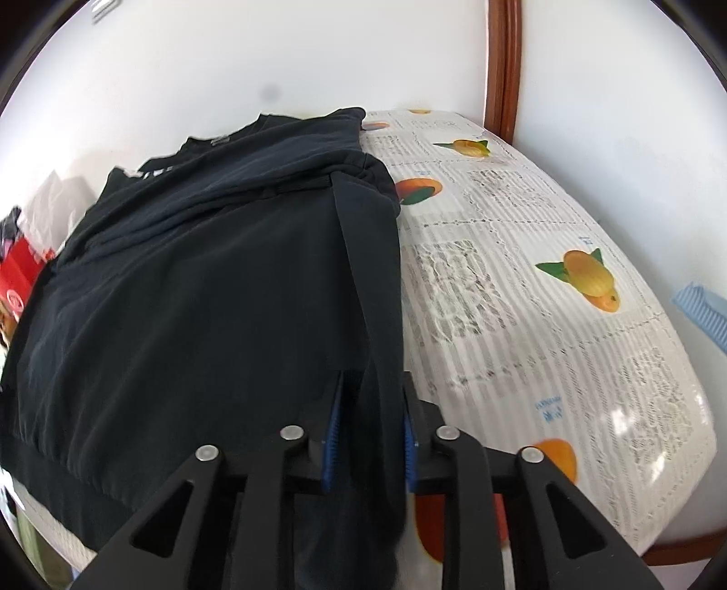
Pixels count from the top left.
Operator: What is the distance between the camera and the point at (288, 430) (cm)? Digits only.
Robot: 7.5
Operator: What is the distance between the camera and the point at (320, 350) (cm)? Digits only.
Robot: 12.4
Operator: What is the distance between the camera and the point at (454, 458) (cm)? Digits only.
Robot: 6.5
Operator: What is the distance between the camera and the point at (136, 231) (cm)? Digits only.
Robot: 20.3
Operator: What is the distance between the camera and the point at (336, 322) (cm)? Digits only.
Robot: 13.2
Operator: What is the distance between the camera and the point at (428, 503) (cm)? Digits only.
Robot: 8.9
